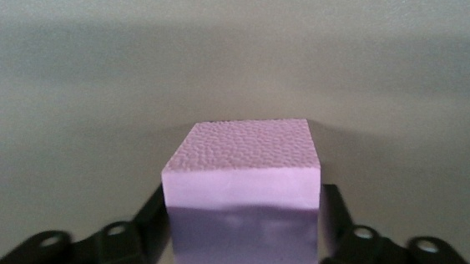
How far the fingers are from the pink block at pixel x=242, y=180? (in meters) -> 0.053
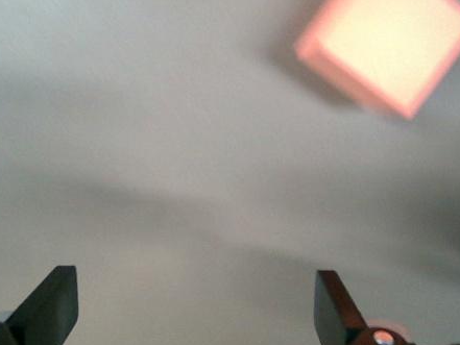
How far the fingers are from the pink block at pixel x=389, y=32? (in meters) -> 0.155
